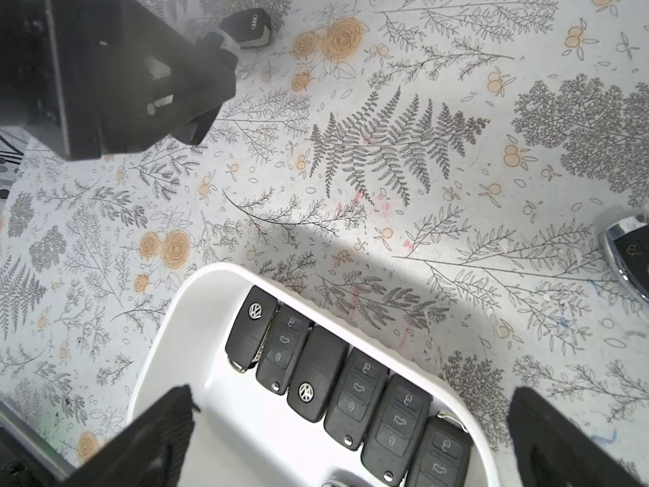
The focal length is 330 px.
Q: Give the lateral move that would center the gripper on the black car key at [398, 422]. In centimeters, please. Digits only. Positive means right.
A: 3.2
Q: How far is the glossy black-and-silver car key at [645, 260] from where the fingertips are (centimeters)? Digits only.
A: 20.7
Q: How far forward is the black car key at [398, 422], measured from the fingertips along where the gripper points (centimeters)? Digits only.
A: 8.0
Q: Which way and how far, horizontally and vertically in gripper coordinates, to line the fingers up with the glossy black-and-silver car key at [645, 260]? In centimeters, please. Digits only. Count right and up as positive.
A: 17.7, -2.1
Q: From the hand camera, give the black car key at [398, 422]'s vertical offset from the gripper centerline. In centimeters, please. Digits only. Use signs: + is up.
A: -12.8
